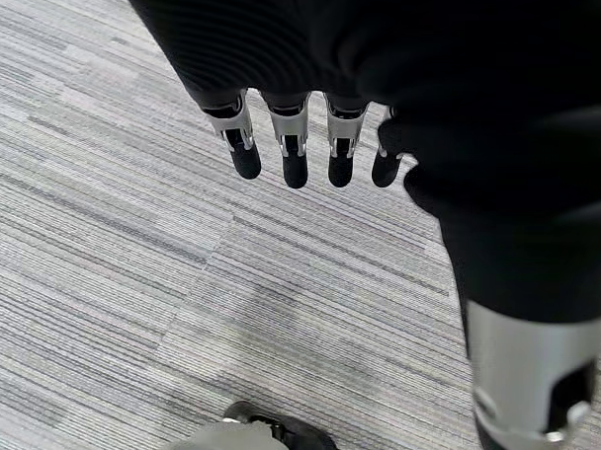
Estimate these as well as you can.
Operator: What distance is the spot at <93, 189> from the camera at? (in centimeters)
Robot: 50.4 centimeters
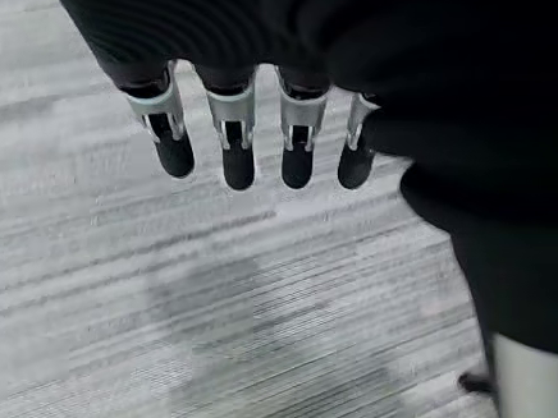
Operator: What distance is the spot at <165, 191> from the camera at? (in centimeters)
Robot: 51.0 centimeters
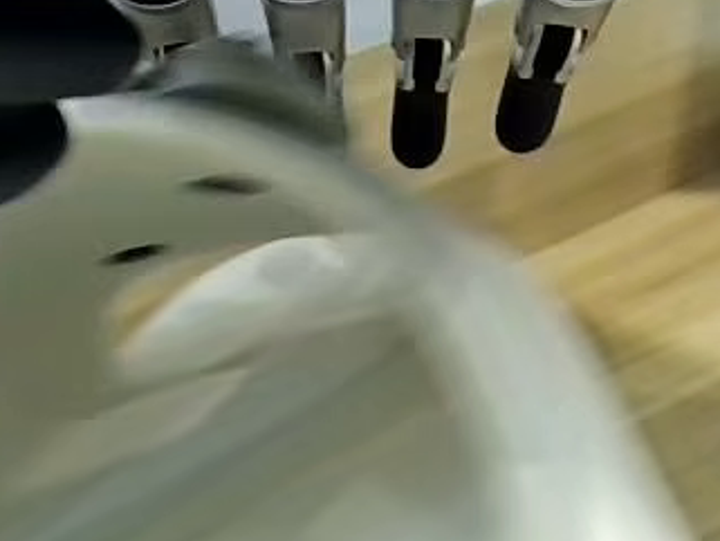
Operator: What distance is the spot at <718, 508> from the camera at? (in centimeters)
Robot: 12.7 centimeters
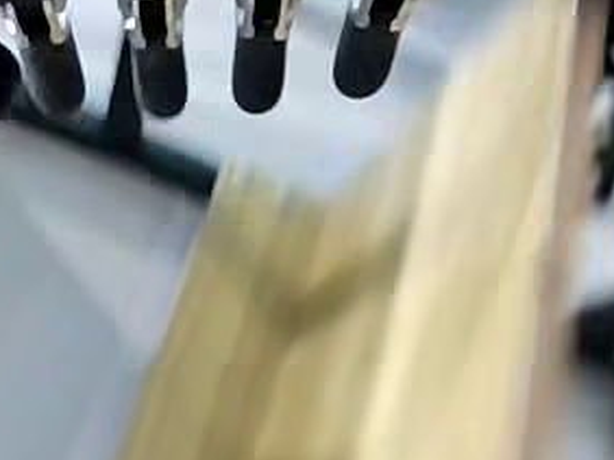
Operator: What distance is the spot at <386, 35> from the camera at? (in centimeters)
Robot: 16.3 centimeters
